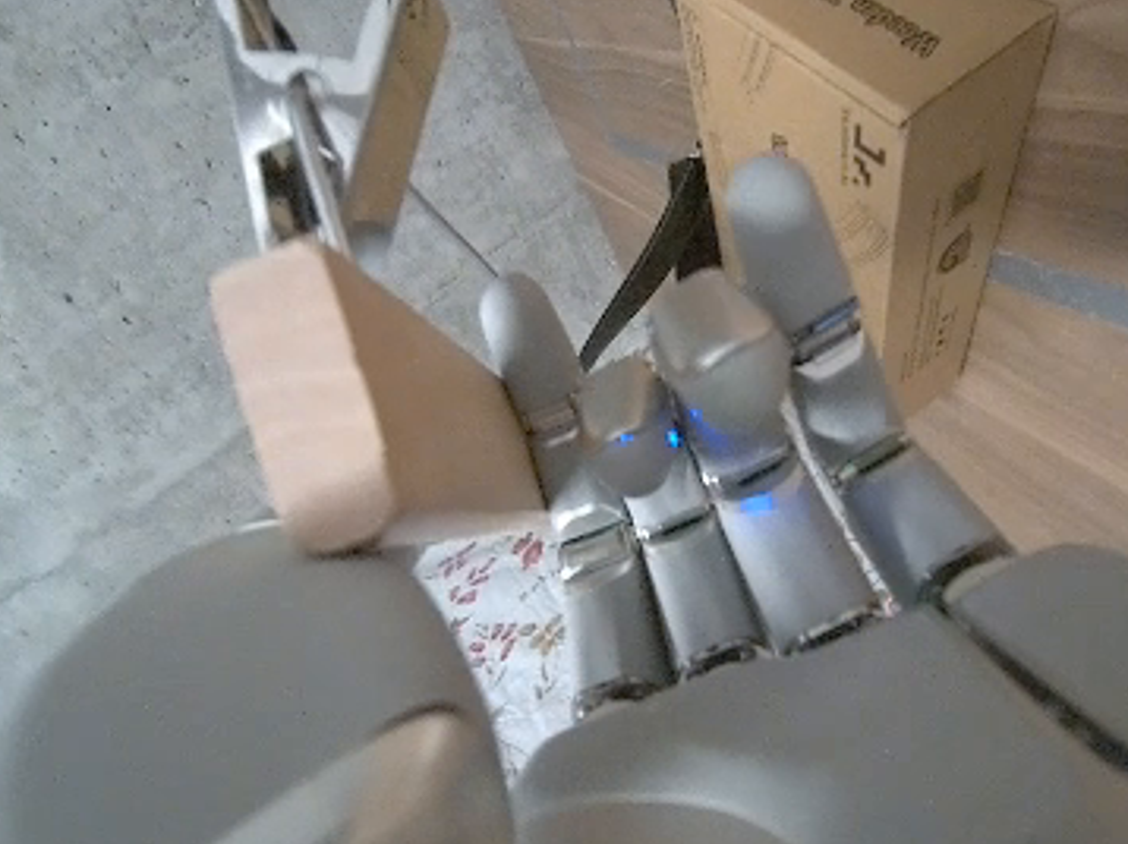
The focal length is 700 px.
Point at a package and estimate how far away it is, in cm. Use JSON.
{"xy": [864, 48], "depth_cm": 25.0}
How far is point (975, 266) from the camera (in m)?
0.332
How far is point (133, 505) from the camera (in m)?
0.929
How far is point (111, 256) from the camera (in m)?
0.801
